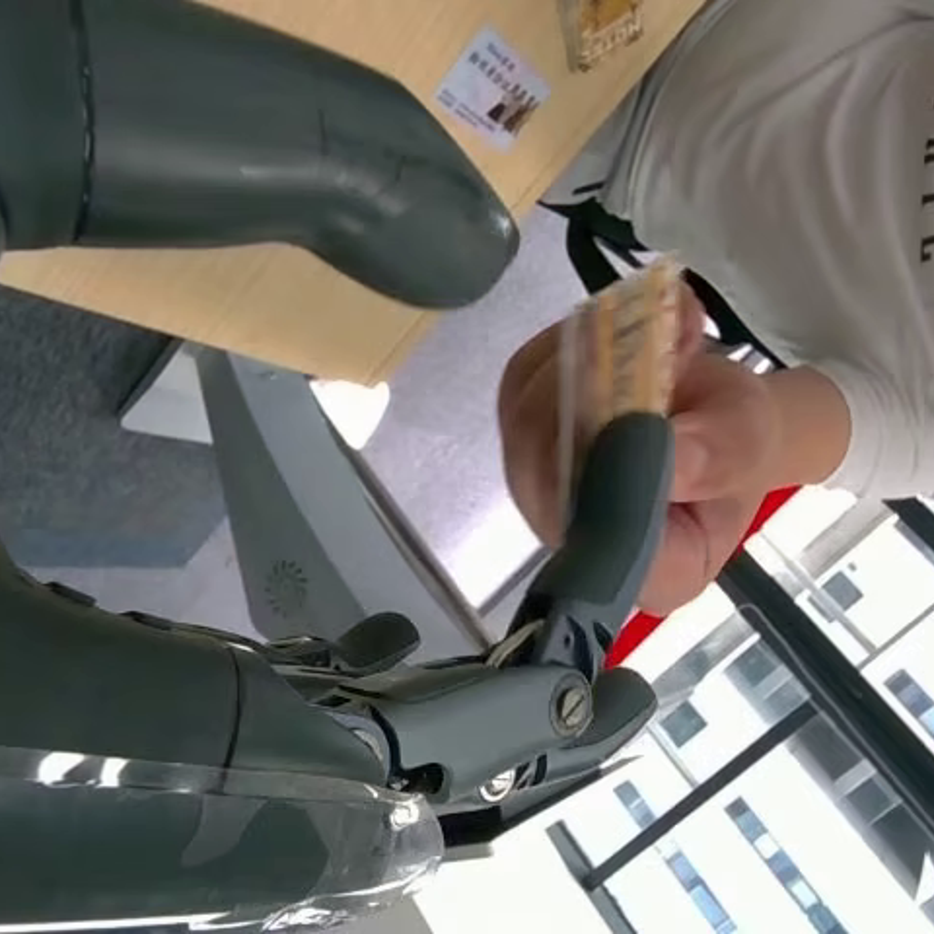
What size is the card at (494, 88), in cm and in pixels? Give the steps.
Physical span ≈ 5.1 cm
Endpoints: (468, 123), (519, 56)
Span in pixels = √((519 − 468)² + (123 − 56)²) = 84 px
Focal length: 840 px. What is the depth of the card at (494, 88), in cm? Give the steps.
Distance from the camera = focal length × physical span / span in pixels = 840 × 5.1 / 84 = 51.0 cm
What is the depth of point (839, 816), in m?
3.222
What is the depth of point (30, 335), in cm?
132.5
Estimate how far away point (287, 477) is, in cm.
139.7
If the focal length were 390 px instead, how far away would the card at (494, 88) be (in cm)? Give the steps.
Distance from the camera = focal length × physical span / span in pixels = 390 × 5.1 / 84 = 23.7 cm
